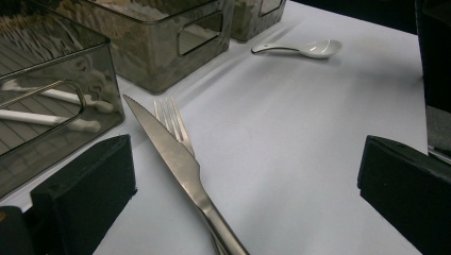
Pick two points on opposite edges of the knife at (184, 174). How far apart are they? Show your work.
True span ≈ 2.0 cm
Edges: (176, 180), (199, 165)
Span in the image = √((199 - 176)² + (180 - 165)²) = 27 px
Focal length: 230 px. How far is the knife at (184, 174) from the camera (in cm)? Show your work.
Distance from the camera = focal length · true span / span in the image = 230 · 2.0 / 27 = 17.0 cm
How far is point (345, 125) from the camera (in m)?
0.247
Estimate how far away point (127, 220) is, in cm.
15.4
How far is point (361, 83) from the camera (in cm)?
31.1
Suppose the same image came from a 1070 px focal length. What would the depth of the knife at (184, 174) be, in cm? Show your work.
Distance from the camera = focal length · true span / span in the image = 1070 · 2.0 / 27 = 79.3 cm
